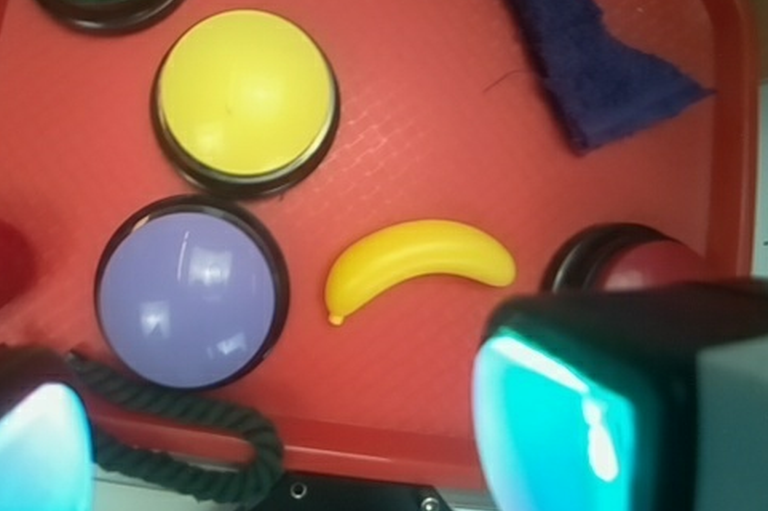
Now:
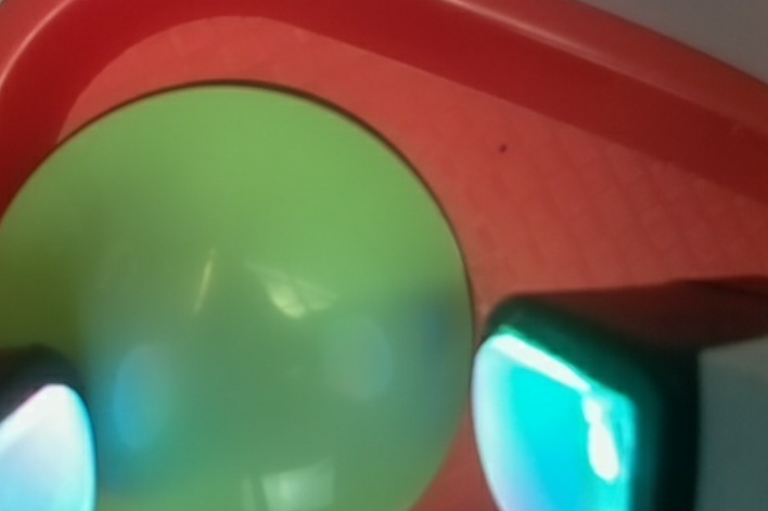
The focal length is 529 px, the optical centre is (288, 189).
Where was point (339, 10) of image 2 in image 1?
out of view
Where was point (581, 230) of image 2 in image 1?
out of view
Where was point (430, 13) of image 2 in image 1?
out of view
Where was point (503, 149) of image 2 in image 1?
out of view
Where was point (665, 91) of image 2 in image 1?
out of view
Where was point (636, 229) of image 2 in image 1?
out of view
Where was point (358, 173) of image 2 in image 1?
out of view
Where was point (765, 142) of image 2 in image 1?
out of view
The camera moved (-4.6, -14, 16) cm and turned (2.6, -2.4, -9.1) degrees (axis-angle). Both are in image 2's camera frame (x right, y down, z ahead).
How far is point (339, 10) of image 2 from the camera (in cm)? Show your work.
In image 1: out of view, so can't triangulate
Depth ≈ 10.8 cm
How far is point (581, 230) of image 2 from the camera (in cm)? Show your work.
In image 1: out of view, so can't triangulate
Depth ≈ 11.0 cm
